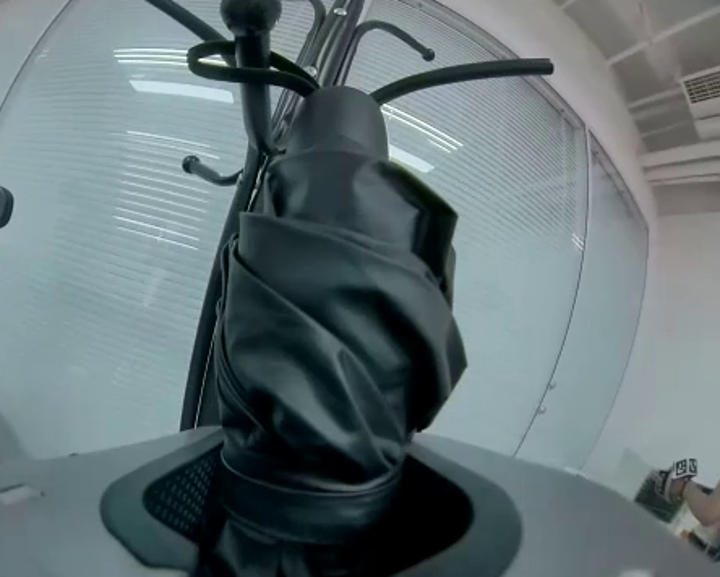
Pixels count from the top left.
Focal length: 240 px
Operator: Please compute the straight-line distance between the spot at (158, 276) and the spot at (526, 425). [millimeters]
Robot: roughly 1391 mm
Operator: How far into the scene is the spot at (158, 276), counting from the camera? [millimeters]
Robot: It's roughly 478 mm from the lens.
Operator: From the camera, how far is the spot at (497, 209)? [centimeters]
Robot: 74.1 cm, roughly.
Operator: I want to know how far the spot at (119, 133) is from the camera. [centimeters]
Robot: It's about 40.0 cm away.
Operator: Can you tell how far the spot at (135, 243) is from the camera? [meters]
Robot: Depth: 0.449 m.
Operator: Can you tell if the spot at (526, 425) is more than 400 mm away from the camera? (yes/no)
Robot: Yes.
